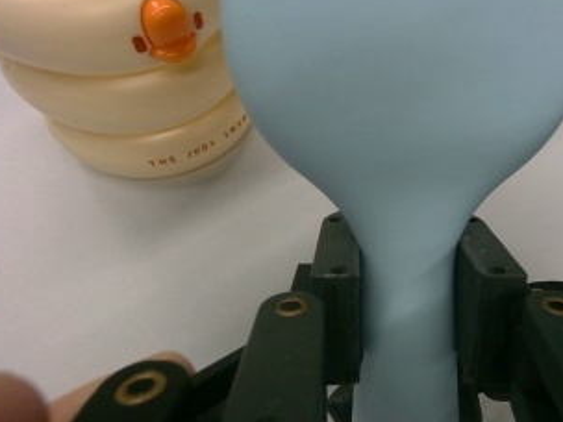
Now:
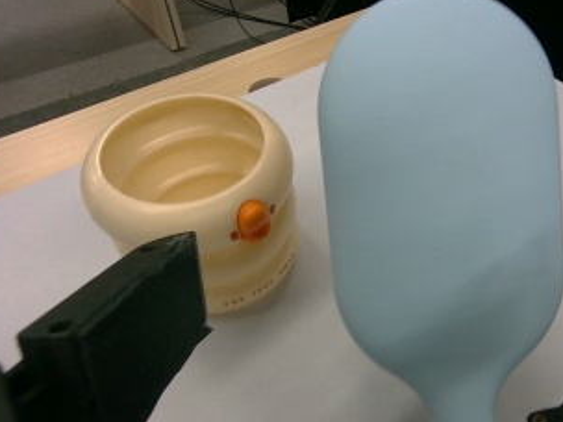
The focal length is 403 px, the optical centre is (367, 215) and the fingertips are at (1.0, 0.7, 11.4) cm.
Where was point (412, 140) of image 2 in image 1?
out of view
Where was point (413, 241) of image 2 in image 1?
out of view
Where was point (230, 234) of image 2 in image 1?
[132, 38]
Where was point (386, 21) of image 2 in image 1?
out of view
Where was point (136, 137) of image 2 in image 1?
out of view
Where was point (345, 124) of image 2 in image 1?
out of view
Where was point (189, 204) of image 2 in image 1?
out of view
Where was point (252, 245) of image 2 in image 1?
[178, 77]
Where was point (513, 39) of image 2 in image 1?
out of view
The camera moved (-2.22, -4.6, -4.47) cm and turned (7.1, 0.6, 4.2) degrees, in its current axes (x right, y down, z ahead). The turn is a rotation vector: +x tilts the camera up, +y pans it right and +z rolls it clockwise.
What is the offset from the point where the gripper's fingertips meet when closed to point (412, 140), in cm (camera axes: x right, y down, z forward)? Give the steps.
Same point in image 1: out of view, so can't triangulate
Estimated depth ≈ 11.3 cm
Right of the camera = (x − centre x) × depth / focal length = (412 − 367) × 11.3 / 403 = 1.3 cm
Down from the camera = (y − centre y) × depth / focal length = (140 − 215) × 11.3 / 403 = -2.1 cm
From the fingertips = (right, down, depth) − fingertips = (1.3, -2.1, 11.3) − (1.0, 0.7, 11.4) = (0.3, -2.8, -0.1) cm
Between the fingers? no
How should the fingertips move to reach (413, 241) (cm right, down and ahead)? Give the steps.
Same point in image 1: out of view, so can't triangulate
Estimated depth ≈ 11.8 cm
Right of the camera = (x − centre x) × depth / focal length = (413 − 367) × 11.8 / 403 = 1.3 cm
Down from the camera = (y − centre y) × depth / focal length = (241 − 215) × 11.8 / 403 = 0.8 cm
From the fingertips = (right, down, depth) − fingertips = (1.3, 0.8, 11.8) − (1.0, 0.7, 11.4) = (0.3, 0.1, 0.4) cm
Between the fingers? yes
